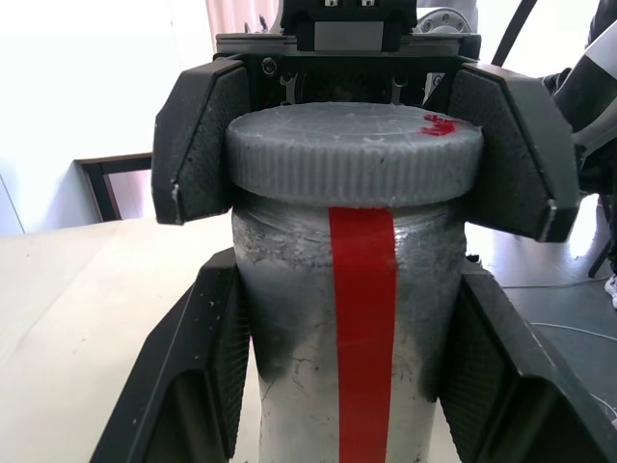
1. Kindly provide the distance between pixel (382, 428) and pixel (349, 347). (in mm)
21 mm
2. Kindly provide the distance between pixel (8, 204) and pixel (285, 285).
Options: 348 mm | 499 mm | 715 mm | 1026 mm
1026 mm
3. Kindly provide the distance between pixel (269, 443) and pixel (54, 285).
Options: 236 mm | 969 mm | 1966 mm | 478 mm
478 mm
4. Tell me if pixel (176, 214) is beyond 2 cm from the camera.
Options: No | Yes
Yes
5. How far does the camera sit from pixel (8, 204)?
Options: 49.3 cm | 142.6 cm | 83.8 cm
83.8 cm
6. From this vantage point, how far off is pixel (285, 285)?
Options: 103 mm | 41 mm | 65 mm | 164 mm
65 mm
